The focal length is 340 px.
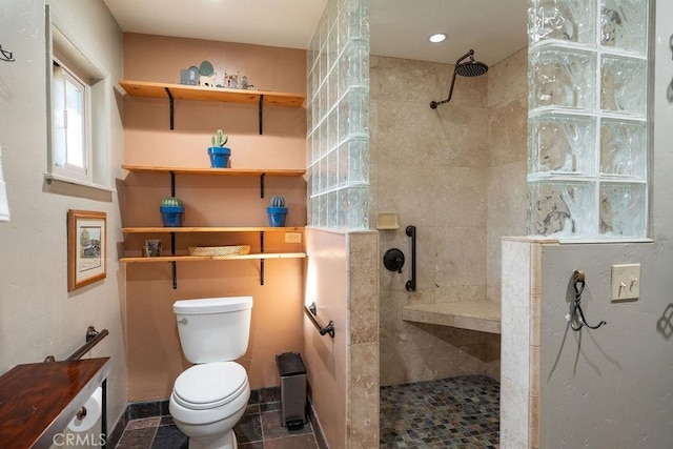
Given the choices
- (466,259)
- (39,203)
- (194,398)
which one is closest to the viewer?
(39,203)

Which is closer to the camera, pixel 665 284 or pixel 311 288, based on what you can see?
pixel 665 284

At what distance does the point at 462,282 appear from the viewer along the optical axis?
104 inches

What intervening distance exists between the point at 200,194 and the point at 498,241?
2.22m

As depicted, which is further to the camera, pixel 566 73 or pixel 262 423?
pixel 262 423

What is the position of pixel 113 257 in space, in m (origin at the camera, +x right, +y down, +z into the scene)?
(-1.33, 0.19, 2.00)

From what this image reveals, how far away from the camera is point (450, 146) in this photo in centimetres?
263

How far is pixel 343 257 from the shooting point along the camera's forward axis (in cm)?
147

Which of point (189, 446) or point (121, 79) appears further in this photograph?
point (121, 79)

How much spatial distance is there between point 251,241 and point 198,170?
0.60 meters

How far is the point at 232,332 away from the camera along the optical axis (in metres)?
2.10

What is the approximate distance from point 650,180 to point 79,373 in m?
1.84

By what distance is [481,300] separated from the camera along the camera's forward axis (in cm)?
265

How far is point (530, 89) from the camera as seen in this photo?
1006 mm

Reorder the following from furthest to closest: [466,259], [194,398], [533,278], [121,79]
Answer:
[466,259] → [121,79] → [194,398] → [533,278]

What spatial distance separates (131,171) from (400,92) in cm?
197

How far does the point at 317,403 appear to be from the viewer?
2.04 metres

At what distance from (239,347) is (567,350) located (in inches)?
69.5

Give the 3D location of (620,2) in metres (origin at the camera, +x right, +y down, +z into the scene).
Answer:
(0.87, -0.68, 1.03)

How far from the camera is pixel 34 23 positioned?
4.04ft

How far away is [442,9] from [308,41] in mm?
901

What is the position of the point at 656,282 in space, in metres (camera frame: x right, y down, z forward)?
(1.00, 0.18, 1.05)

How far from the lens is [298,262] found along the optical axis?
2.47 meters
